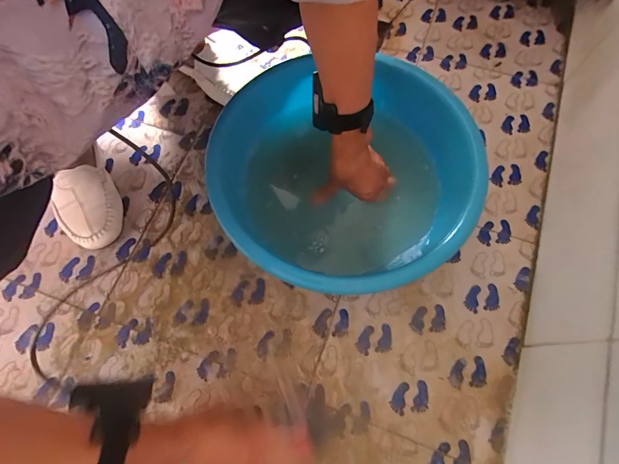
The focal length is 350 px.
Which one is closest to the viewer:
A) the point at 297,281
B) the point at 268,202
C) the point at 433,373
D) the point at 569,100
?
the point at 297,281

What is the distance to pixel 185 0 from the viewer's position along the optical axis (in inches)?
9.96

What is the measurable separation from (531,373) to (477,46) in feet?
1.791

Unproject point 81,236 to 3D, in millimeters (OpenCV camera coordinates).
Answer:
(-312, 6, 478)

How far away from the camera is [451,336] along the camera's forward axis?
1.485 ft

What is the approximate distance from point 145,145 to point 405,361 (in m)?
0.503

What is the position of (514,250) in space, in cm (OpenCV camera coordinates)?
(28.7, 2.7, 49.7)

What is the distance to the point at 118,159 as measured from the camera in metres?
0.560

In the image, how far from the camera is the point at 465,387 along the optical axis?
1.414 ft

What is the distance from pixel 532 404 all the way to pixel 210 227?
462 mm

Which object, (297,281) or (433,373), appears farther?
(433,373)

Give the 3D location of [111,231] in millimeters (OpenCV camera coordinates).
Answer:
(-276, 0, 488)

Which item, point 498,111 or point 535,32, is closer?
point 498,111

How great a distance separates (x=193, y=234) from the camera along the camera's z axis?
515 mm

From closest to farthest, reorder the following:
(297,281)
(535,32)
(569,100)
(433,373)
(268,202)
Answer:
1. (297,281)
2. (433,373)
3. (268,202)
4. (569,100)
5. (535,32)

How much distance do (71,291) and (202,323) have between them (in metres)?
0.190

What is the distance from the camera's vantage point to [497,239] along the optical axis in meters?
0.500

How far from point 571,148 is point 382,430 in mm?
499

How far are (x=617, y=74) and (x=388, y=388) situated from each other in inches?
19.62

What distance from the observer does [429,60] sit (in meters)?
0.632

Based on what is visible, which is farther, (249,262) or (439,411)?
(249,262)

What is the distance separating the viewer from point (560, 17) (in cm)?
64.3

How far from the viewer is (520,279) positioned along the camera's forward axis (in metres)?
0.479
